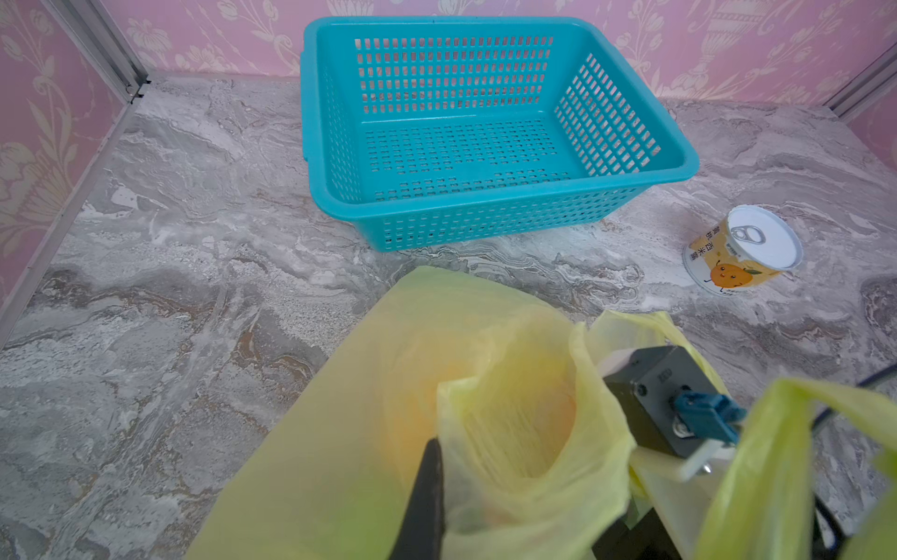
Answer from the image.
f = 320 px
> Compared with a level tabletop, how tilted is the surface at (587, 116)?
~77 degrees.
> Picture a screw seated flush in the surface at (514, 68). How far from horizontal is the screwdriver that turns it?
~11 degrees.
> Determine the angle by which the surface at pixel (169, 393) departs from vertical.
~90 degrees.
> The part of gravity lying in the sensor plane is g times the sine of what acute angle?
~29 degrees.
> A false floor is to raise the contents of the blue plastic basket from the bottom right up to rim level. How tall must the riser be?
~10.2 cm.
